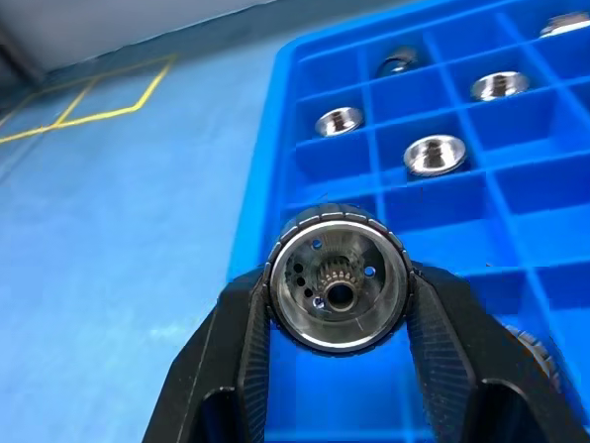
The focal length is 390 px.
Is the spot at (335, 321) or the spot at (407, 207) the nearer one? spot at (335, 321)
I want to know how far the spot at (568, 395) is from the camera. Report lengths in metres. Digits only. 0.120
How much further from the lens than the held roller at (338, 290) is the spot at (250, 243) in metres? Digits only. 0.075
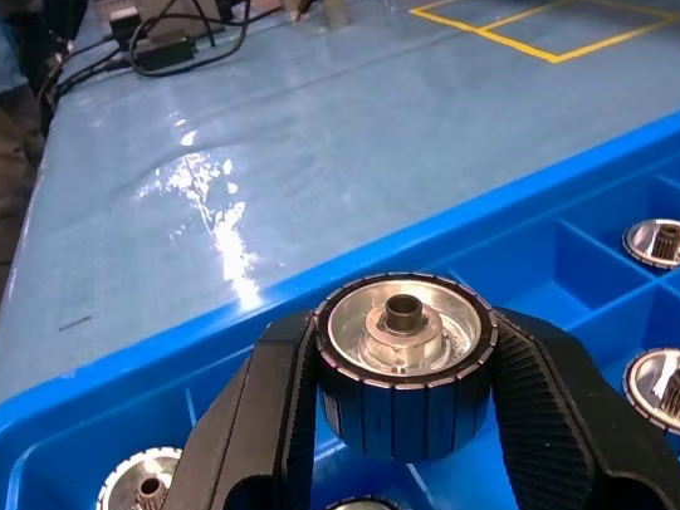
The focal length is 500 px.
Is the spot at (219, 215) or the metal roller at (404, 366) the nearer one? metal roller at (404, 366)
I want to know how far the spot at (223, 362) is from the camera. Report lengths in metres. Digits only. 0.166
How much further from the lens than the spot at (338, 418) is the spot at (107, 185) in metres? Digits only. 0.341
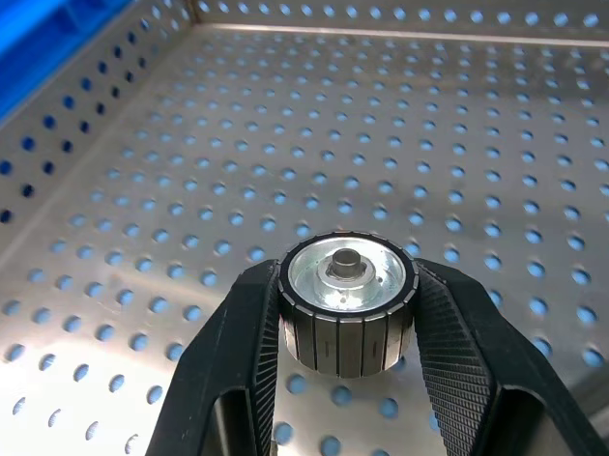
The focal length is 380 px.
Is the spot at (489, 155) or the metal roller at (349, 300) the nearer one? metal roller at (349, 300)
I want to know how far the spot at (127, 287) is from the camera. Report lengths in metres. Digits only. 0.168
